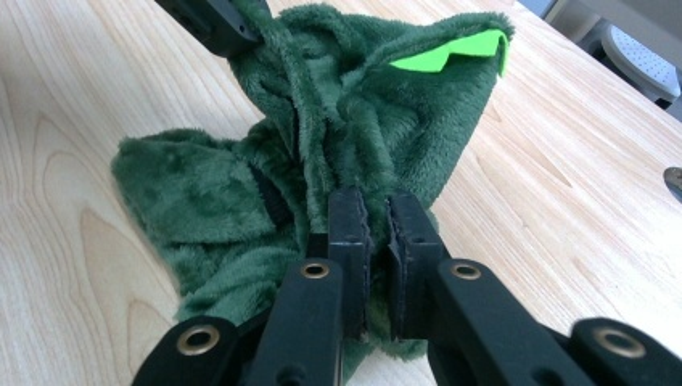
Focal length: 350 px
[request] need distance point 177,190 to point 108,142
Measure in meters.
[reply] Looks like 0.073 meters.
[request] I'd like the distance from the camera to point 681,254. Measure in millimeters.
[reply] Depth: 246 millimeters.
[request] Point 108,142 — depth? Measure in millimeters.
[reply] Somewhere near 198 millimeters.
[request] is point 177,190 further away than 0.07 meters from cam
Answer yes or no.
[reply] yes
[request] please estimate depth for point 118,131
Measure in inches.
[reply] It's about 8.0 inches away.
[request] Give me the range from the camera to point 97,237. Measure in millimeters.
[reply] It's roughly 169 millimeters from the lens.
